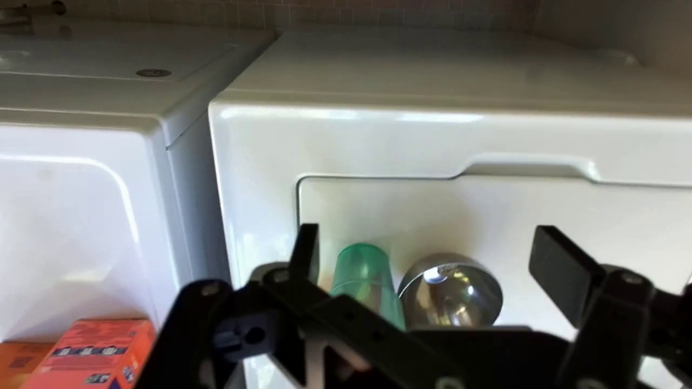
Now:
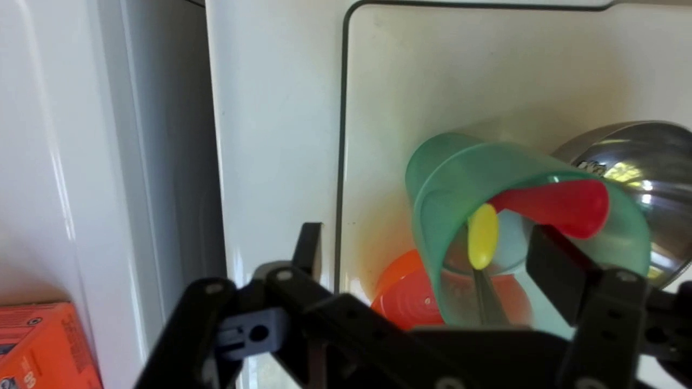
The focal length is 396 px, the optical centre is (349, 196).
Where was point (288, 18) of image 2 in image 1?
[264, 187]
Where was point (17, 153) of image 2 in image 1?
[120, 249]
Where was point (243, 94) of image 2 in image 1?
[240, 223]
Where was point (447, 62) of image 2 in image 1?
[357, 208]
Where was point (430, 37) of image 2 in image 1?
[346, 195]
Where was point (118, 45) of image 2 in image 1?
[171, 191]
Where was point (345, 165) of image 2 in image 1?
hidden
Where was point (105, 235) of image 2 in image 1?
[166, 288]
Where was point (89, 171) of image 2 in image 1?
[158, 258]
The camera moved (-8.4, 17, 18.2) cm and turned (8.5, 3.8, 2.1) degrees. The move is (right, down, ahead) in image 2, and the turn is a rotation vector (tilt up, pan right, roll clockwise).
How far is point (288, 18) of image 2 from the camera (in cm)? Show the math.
Match in image 1: (264, 187)
Lens distortion: small
With the camera's turn undone = (264, 187) rotated by (-8.5, -3.8, -2.1) degrees = (236, 250)
Disparity in y = 250 - 18 = 232 px
Pixels from centre = 250 - 196 = 54 px
Depth = (focal length · move down - pixels from centre · move ahead) / disparity = (396 · 17 - 54 · 18.2) / 232 = (6732 - 982.8) / 232 = 5749.2 / 232 = 24.8 cm
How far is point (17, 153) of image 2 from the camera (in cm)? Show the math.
Match in image 1: (120, 249)
Lens distortion: small
With the camera's turn undone = (120, 249) rotated by (-8.5, -3.8, -2.1) degrees = (78, 324)
Disparity in y = 324 - 153 = 171 px
Pixels from centre = 324 - 196 = 128 px
Depth = (focal length · move down - pixels from centre · move ahead) / disparity = (396 · 17 - 128 · 18.2) / 171 = (6732 - 2329.6) / 171 = 4402.4 / 171 = 25.7 cm
